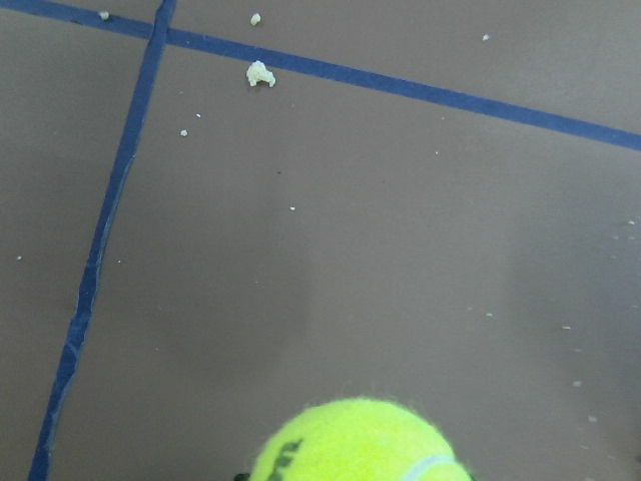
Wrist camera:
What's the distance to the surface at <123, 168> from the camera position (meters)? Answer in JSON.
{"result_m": 0.257}
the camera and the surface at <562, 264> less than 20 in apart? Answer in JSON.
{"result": true}
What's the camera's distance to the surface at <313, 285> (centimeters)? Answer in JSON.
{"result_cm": 25.7}
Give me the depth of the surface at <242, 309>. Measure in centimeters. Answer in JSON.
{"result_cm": 25.3}
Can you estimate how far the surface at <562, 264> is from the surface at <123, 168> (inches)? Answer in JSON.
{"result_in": 10.0}
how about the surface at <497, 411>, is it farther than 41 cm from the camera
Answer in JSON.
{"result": false}
